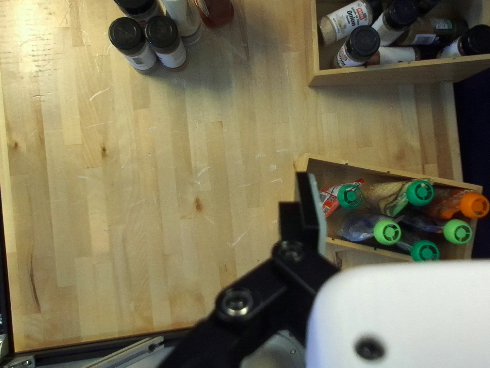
[request] If a tape measure were stretched from the bottle at (125, 33) to the orange cap at (474, 203), which way would it unroll in the image, left or right?
a. right b. left
[reply] a
[request] To fix the centring error on the wooden box at (461, 64), should the camera be rotated right or left?
a. left b. right
[reply] b
[request] If the column index for the bottle at (125, 33) were accidentally copied from the orange cap at (474, 203), would it be too small or too large, with columns numbered left to right?
a. too small b. too large
[reply] b
